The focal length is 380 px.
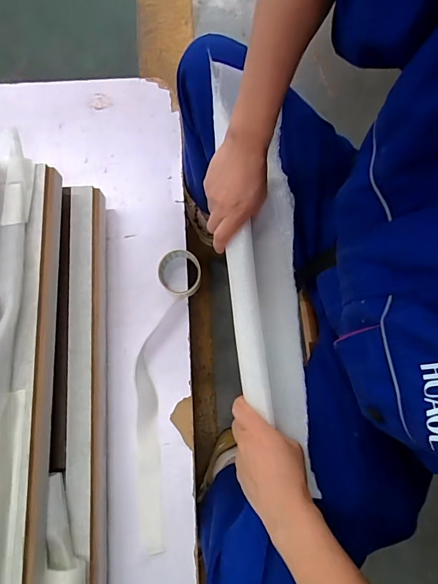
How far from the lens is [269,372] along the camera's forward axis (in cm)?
47.5

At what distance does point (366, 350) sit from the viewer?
30.6cm

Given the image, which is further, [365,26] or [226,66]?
[226,66]

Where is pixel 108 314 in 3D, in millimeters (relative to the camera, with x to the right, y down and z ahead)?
(-213, 42, 733)

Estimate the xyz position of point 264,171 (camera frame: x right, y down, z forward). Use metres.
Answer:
(0.055, -0.145, 0.459)

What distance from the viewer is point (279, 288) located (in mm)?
496

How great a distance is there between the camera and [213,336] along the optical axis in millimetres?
912

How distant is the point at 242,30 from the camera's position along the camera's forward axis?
106.7 centimetres

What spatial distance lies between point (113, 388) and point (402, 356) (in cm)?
56.4

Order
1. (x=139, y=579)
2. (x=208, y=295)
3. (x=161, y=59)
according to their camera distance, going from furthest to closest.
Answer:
(x=161, y=59)
(x=208, y=295)
(x=139, y=579)

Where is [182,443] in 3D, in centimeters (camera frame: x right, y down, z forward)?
(-6.8, 28.2, 70.7)

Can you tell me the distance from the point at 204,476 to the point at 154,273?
1.510 ft

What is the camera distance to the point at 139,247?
2.506 feet

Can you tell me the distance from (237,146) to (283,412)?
318mm

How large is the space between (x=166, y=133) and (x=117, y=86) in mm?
153

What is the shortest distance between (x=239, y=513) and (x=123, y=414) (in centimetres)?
28.9

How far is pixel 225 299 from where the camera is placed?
93.3 cm

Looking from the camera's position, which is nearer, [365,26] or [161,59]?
[365,26]

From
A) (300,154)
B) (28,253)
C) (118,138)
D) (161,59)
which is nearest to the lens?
(300,154)

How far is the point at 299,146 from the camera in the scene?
535 millimetres

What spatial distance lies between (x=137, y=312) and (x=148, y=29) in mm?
824

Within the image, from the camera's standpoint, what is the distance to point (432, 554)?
88.3 cm

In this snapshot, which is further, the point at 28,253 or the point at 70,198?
the point at 70,198
